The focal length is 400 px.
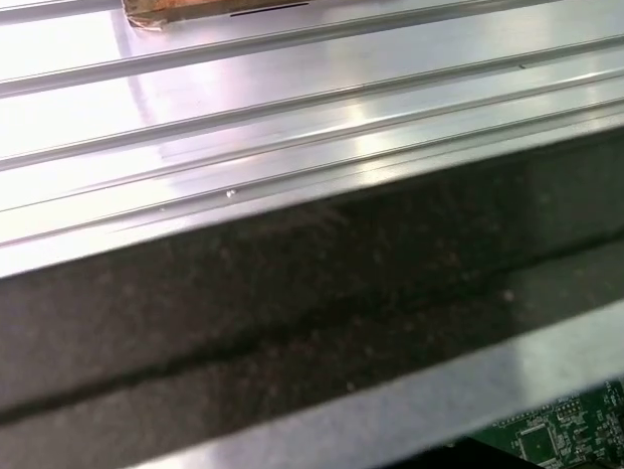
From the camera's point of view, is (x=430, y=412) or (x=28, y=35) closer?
(x=430, y=412)

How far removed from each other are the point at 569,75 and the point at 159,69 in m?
0.240

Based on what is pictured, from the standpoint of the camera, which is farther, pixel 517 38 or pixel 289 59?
pixel 517 38

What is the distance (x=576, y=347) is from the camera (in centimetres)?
2.9

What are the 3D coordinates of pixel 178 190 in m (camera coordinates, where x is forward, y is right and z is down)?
(0.202, -0.068, -0.022)

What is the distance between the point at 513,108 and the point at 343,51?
0.106m

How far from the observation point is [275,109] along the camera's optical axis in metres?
0.215

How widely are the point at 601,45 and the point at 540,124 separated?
72 millimetres

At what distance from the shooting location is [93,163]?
19.8 cm

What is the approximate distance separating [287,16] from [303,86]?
4.1 centimetres

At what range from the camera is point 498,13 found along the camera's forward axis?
24.1 cm

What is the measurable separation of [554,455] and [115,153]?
252 millimetres

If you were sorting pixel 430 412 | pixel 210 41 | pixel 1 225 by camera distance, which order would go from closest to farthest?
pixel 430 412, pixel 1 225, pixel 210 41

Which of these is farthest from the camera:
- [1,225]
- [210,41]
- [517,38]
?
[517,38]

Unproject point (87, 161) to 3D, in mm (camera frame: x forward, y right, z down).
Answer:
(198, -112, -36)

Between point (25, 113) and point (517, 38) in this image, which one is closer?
point (25, 113)

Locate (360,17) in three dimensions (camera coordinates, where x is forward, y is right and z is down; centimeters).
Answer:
(22.6, 2.7, -12.3)

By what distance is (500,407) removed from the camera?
28 mm

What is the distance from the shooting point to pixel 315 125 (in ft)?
0.713

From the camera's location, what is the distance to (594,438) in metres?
0.178

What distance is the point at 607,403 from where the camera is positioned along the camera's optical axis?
18.1 centimetres

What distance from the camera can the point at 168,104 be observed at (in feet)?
0.679

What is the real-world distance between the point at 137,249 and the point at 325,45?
225 millimetres
